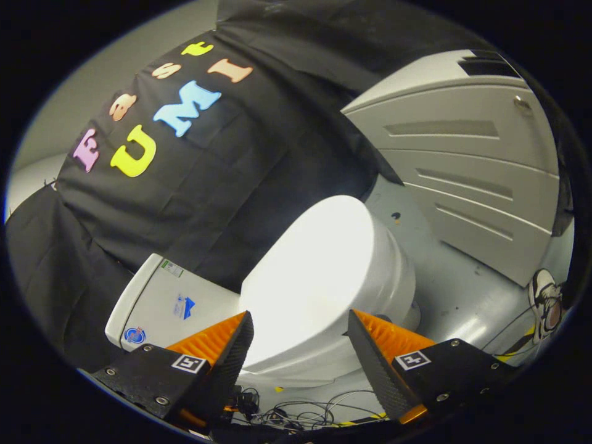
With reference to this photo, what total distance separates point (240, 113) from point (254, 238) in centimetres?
78.7

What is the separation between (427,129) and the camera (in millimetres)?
207

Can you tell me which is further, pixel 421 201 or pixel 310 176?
pixel 310 176

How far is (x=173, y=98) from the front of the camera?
798mm

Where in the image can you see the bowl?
(390, 290)

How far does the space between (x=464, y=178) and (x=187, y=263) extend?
125.8 centimetres

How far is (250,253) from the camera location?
111.4cm

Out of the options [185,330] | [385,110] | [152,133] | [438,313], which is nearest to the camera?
[385,110]

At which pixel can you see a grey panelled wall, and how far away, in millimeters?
(457, 172), 224 millimeters

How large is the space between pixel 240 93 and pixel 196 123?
0.980ft

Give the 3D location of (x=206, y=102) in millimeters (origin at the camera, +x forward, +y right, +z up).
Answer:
(836, -490, 754)

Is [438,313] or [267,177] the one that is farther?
[267,177]

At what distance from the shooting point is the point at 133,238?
91.4 centimetres

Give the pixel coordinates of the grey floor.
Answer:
(445, 277)

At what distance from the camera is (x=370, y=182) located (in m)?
1.128

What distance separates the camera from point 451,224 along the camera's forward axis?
0.363 m

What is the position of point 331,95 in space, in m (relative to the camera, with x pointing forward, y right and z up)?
(0.814, 0.169, 0.733)

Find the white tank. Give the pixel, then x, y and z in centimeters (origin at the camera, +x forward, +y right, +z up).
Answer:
[174, 302], at (35.3, -27.1, -19.9)

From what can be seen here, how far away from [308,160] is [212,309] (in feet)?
2.952

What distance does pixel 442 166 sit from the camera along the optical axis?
0.247 metres

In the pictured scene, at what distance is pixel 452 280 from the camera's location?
406mm
